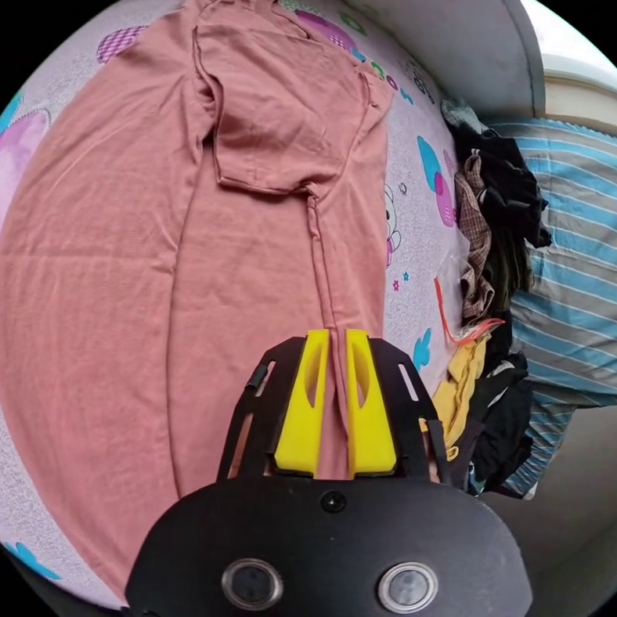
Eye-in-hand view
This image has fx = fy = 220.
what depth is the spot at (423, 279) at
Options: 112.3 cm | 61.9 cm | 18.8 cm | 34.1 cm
34.1 cm

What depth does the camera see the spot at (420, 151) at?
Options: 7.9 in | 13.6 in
13.6 in

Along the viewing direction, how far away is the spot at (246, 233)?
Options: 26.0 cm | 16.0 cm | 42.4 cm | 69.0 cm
16.0 cm

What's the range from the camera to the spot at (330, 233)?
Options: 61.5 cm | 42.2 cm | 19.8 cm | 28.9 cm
19.8 cm

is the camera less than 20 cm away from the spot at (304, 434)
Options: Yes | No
Yes

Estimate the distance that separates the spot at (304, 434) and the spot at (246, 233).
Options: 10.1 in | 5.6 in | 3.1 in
5.6 in

